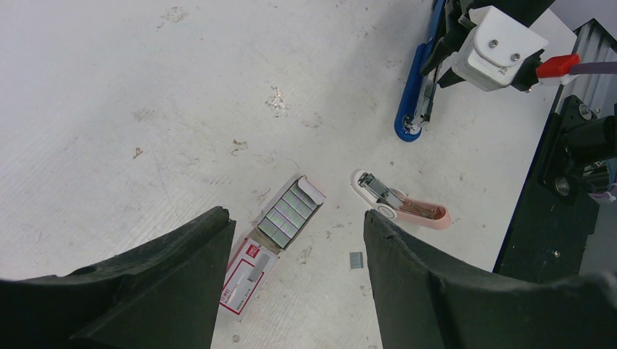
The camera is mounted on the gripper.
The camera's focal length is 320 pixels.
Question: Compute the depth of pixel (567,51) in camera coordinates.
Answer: 57.2 centimetres.

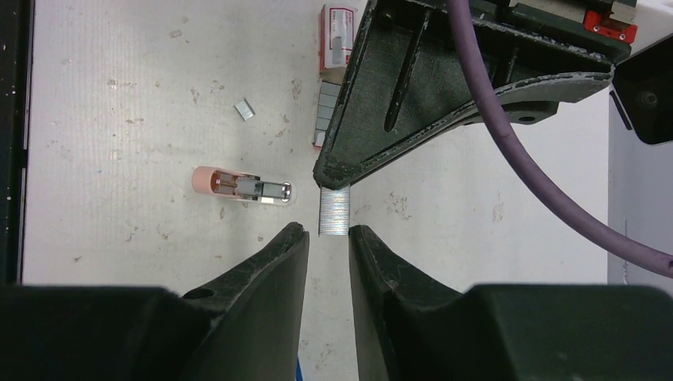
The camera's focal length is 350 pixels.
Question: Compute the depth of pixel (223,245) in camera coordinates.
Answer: 33.3 centimetres.

